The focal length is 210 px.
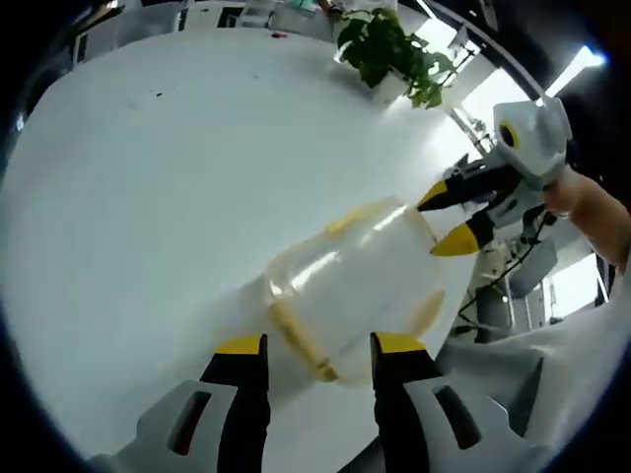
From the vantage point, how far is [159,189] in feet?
0.555

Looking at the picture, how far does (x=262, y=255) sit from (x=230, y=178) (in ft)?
0.316

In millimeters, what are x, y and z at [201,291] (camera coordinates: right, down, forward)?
(-104, 47, 157)

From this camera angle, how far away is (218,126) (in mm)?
235

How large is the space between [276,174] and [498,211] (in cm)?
24.5

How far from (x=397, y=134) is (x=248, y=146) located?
395 millimetres

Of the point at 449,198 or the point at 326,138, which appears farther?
the point at 326,138

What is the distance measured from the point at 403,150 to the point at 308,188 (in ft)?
1.029

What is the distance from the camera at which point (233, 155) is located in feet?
0.745

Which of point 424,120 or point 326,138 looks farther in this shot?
point 424,120

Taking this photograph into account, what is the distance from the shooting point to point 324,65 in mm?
516

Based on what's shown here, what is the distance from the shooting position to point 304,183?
0.256 meters

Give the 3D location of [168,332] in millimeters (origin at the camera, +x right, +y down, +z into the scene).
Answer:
(-128, 81, 127)

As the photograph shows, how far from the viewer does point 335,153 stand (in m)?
0.312

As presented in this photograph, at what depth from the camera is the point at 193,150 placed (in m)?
0.205

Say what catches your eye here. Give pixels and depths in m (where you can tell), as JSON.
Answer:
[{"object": "potted plant", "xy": [389, 49]}, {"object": "white desk", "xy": [149, 197], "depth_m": 0.161}, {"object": "clear plastic container", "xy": [355, 291]}]

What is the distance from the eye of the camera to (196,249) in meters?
0.169

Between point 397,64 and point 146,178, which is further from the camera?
point 397,64
